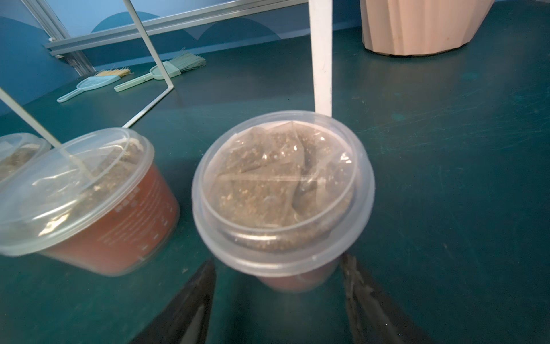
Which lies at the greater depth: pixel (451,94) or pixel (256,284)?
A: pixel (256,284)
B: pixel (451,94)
B
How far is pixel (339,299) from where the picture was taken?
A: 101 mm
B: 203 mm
A
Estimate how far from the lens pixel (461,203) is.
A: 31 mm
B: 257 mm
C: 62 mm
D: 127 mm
D
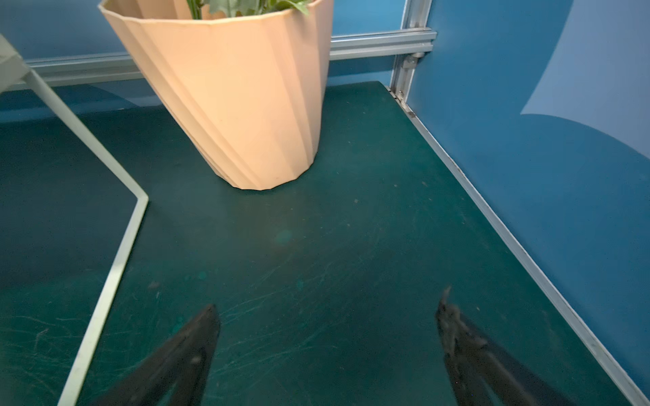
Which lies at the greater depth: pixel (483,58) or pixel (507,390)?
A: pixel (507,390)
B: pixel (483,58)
B
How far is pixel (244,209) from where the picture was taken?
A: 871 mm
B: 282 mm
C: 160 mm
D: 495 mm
B
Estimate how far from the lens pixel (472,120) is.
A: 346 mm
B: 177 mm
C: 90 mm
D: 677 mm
A
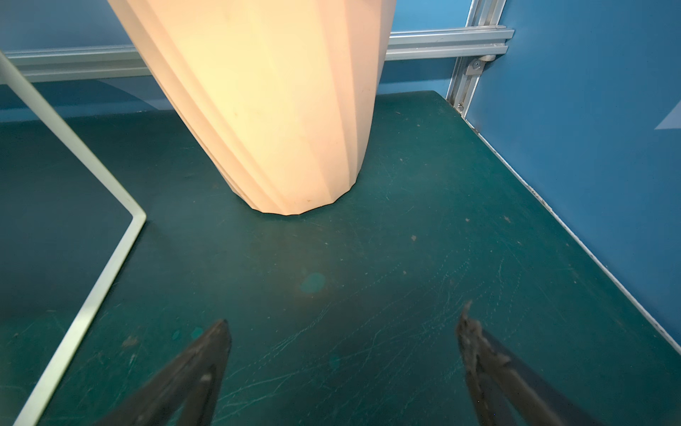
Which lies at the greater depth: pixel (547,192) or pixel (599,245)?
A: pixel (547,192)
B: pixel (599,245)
A
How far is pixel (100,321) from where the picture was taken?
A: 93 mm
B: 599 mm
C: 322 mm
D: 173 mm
D
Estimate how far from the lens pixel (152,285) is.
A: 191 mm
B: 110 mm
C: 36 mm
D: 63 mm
A
